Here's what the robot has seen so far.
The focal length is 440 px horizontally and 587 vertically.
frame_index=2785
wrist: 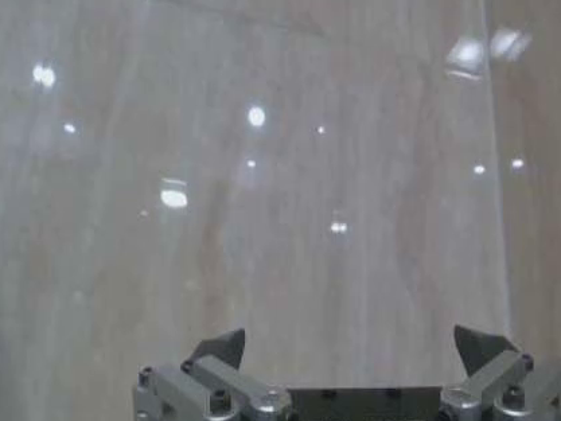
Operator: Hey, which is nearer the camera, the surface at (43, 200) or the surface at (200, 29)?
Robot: I'd say the surface at (43, 200).
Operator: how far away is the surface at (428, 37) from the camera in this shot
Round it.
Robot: About 64 centimetres from the camera.
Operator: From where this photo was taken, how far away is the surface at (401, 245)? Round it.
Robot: It's 52 centimetres away.
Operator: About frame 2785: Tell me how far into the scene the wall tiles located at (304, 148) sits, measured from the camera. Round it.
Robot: Roughly 55 centimetres from the viewpoint.
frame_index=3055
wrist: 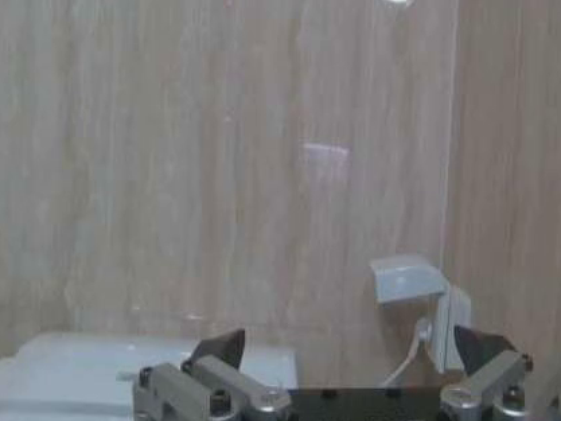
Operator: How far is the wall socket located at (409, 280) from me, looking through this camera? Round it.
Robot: 63 centimetres.
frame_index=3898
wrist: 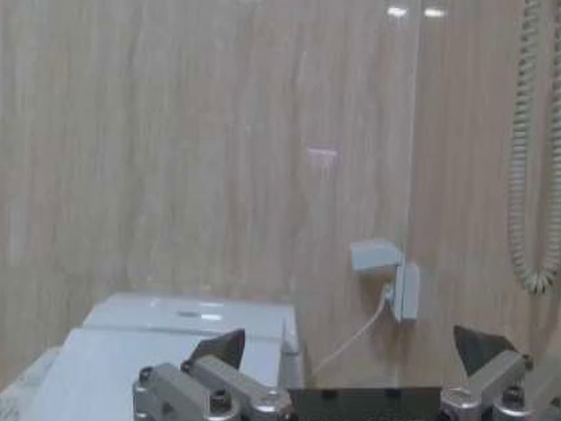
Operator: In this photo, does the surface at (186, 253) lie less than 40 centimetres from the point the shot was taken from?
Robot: no
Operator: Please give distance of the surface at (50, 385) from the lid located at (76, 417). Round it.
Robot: ~8 centimetres
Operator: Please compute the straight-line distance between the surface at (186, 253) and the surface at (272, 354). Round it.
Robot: roughly 39 centimetres
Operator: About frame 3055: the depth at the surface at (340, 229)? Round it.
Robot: Roughly 76 centimetres.
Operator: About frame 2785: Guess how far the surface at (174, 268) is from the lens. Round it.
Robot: I'd estimate 48 centimetres.
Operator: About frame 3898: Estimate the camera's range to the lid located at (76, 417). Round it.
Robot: 62 centimetres.
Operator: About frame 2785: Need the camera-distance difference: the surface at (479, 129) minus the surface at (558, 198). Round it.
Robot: The gap is 12 centimetres.
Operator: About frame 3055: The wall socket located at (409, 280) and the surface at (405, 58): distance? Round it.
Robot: Around 31 centimetres, point to point.
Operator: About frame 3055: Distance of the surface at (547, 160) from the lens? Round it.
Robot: It's about 44 centimetres away.
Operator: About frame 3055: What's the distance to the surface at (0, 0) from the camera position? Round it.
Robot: 80 centimetres from the camera.
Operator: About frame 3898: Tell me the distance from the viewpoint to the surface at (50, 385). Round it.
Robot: 68 centimetres from the camera.
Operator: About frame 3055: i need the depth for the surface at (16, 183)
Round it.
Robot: It's about 79 centimetres away.
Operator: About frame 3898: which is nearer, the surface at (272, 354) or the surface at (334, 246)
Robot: The surface at (272, 354), by the look of it.
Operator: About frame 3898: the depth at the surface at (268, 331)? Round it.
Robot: Looks like 78 centimetres.
